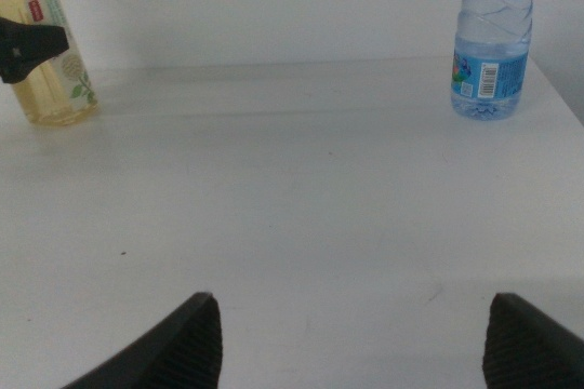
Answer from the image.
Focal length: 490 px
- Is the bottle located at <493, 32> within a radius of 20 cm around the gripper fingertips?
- Nope
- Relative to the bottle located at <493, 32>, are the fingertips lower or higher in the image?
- Lower
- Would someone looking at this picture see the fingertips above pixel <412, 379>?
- Yep
